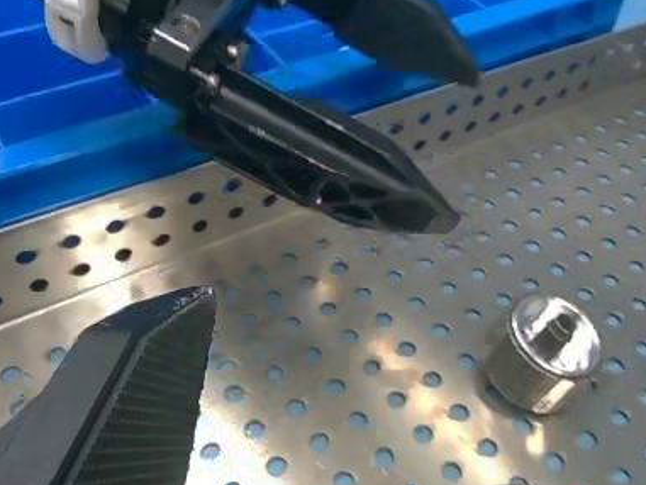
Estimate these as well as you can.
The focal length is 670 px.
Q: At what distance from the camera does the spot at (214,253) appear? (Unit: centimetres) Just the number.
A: 28
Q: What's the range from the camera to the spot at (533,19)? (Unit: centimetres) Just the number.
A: 32
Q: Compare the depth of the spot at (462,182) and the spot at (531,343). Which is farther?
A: spot at (462,182)
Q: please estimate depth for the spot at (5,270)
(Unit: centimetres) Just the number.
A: 24
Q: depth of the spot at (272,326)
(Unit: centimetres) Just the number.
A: 26
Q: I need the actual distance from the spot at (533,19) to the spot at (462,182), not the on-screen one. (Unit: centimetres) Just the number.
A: 9
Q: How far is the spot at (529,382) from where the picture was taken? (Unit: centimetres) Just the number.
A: 22
